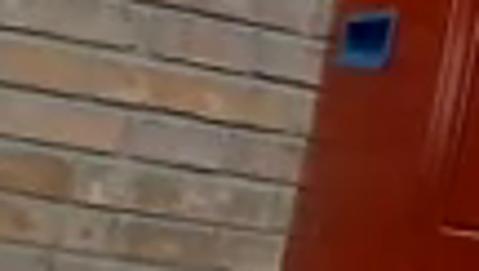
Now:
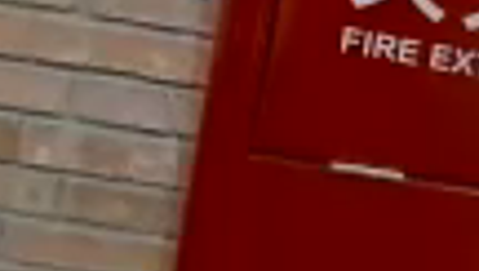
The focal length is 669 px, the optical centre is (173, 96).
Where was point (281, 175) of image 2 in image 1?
[469, 245]
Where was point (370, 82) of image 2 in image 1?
out of view
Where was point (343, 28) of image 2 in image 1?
out of view
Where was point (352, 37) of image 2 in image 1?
out of view
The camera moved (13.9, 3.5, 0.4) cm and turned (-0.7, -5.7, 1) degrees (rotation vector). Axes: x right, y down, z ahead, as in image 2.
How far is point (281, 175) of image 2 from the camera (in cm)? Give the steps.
Match in image 1: (469, 245)
Lens distortion: too large to triangulate
Depth by eye: about 32.0 cm
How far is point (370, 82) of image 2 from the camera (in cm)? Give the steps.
Match in image 1: out of view, so can't triangulate
Depth by eye: about 31.6 cm
